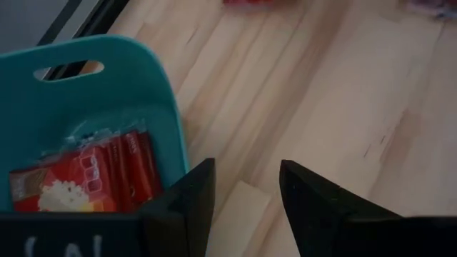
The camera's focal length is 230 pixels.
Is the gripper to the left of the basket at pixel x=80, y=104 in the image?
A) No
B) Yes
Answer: A
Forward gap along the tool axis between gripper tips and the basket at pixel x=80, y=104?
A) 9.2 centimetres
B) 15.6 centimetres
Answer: B
